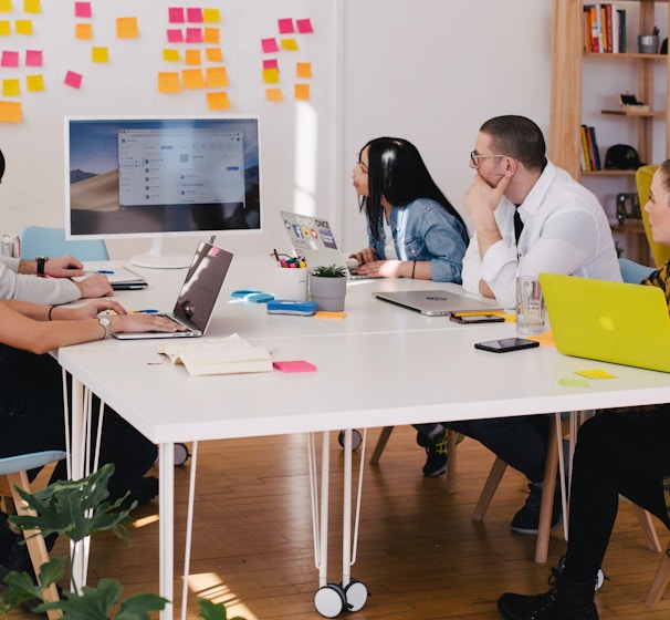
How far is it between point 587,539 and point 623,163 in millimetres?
3970

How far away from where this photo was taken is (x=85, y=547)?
2.26 meters

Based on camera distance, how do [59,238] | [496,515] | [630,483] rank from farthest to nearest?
[59,238] > [496,515] > [630,483]

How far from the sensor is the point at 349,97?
5.31 meters

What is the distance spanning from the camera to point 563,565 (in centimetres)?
230

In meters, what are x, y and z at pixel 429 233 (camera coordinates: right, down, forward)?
(0.31, -0.25, 3.52)

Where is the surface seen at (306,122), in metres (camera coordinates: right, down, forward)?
(-0.14, -0.92, 5.25)

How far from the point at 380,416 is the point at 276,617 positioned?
936 mm

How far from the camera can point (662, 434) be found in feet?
6.77

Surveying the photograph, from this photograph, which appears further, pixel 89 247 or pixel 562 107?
pixel 562 107

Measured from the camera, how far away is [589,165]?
5.69 metres

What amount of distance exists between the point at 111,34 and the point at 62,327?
9.95ft

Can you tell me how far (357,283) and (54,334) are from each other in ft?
4.16

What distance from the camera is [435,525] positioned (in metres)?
3.04

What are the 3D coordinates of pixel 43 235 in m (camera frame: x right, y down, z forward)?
(-1.09, -0.28, 4.03)

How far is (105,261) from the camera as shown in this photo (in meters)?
3.87

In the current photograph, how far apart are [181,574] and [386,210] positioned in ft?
5.05

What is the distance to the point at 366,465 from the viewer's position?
367cm

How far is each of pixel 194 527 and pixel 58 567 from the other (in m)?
1.84

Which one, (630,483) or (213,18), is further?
(213,18)

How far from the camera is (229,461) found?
3.69m

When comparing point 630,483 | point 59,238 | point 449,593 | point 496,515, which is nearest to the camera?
point 630,483
